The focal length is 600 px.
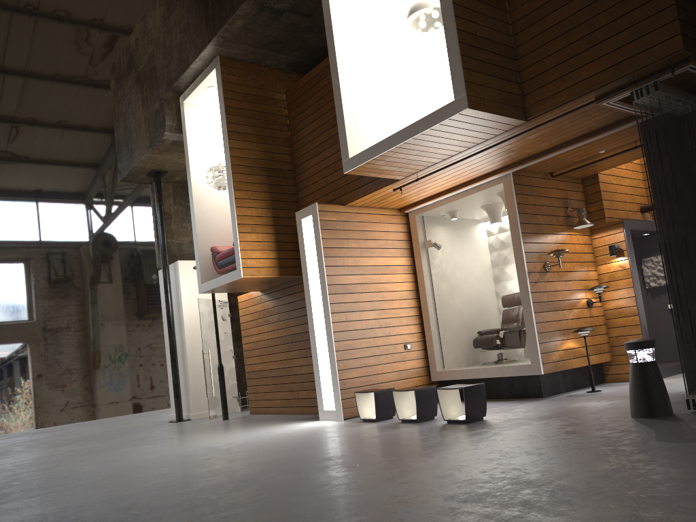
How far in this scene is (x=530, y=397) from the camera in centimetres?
812

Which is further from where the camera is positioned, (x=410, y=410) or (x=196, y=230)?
(x=196, y=230)

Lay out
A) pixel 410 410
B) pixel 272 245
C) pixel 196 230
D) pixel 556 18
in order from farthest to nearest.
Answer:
pixel 196 230 > pixel 272 245 > pixel 410 410 > pixel 556 18

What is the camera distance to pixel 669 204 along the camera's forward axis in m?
5.43

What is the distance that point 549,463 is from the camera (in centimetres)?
398

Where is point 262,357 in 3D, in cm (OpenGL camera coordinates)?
(-157, -120, -1096)

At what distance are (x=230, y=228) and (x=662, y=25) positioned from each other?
7374 millimetres

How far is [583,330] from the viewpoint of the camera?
25.9 feet

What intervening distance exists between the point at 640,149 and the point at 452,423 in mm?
4472

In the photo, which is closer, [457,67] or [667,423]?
[667,423]

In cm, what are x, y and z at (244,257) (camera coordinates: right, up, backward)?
(-156, 50, -908)

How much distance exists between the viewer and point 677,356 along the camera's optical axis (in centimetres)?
931

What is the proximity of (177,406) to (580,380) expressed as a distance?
7.51 metres

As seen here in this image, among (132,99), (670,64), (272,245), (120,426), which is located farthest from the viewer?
(120,426)

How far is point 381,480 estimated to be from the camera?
13.5 feet

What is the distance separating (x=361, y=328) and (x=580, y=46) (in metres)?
4.59

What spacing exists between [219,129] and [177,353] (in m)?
4.63

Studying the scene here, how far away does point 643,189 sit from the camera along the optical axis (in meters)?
9.66

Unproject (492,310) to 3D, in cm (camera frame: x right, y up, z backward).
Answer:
(246, -34, -1024)

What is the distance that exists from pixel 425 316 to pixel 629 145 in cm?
370

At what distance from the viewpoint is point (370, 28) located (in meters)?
7.80

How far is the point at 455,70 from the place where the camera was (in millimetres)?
5860
